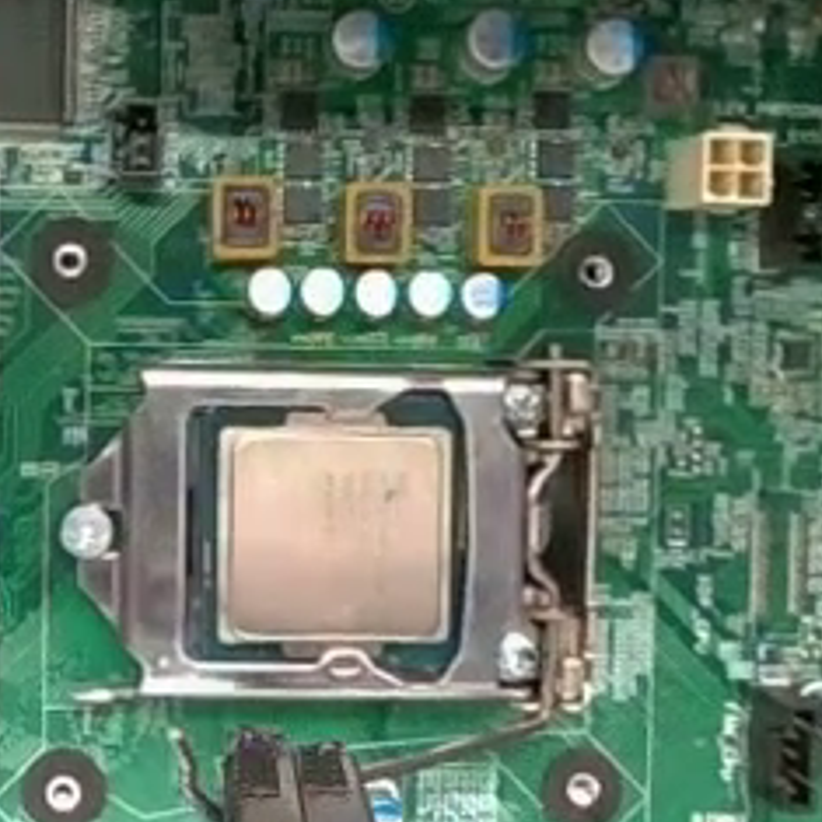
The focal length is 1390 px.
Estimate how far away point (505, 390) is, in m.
0.20
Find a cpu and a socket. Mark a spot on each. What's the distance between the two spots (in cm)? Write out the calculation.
Cpu: at (337, 533), depth: about 19.2 cm
Socket: at (134, 550), depth: about 19.5 cm
Offset across the image: about 2.8 cm
Depth offset = 19.5 - 19.2 = 0.3 cm
Distance = sqrt(offset across the image^2 + depth offset^2) = sqrt(2.8^2 + 0.3^2) = 2.8 cm
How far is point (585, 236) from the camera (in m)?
0.20
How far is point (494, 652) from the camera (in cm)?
19.8
